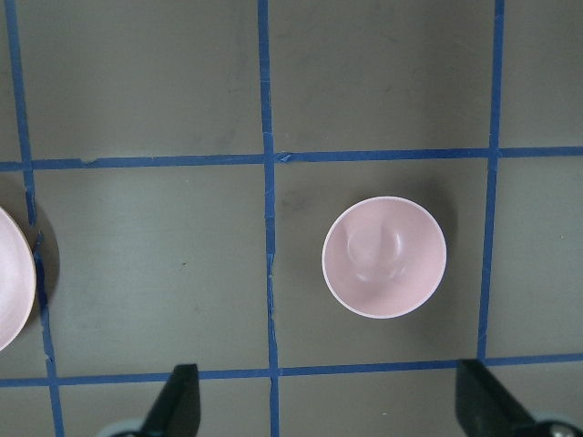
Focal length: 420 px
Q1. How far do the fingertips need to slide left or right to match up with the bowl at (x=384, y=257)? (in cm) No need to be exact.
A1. Right: 8 centimetres.

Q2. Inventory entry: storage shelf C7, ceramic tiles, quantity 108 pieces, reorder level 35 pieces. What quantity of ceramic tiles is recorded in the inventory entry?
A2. The recorded quantity is 108 pieces.

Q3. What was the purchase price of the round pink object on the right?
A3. The price of the round pink object cannot be determined from the photo.

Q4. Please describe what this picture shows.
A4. The picture shows a grey surface divided into a grid by blue lines, with a round pink dish on the right, part of another pink item at the left edge, and dark, blurry gripper parts at the bottom.

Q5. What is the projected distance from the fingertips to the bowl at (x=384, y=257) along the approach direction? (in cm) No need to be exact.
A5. 29 centimetres.

